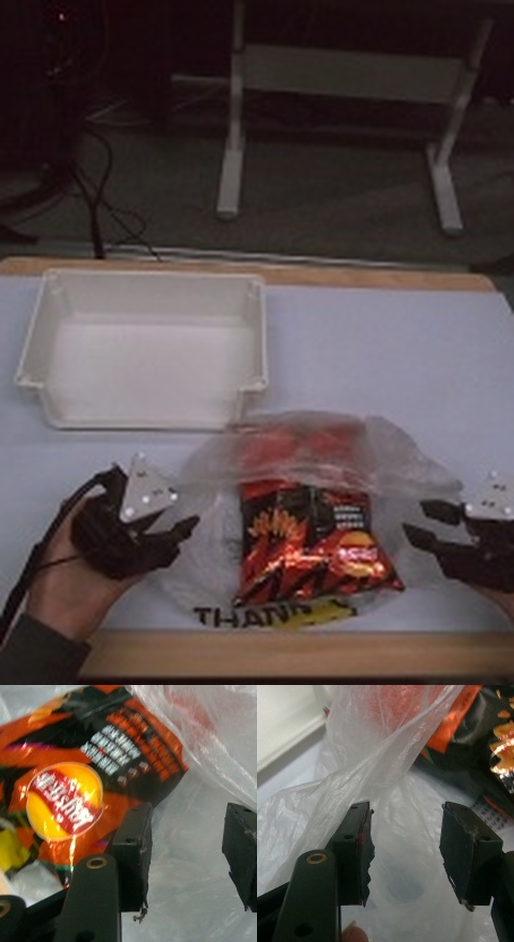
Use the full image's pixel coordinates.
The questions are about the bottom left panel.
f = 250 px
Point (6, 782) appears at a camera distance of 16 cm.
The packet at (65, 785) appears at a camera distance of 14 cm.
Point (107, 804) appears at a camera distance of 14 cm.
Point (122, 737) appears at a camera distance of 15 cm.
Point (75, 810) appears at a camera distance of 14 cm.
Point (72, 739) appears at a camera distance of 16 cm.
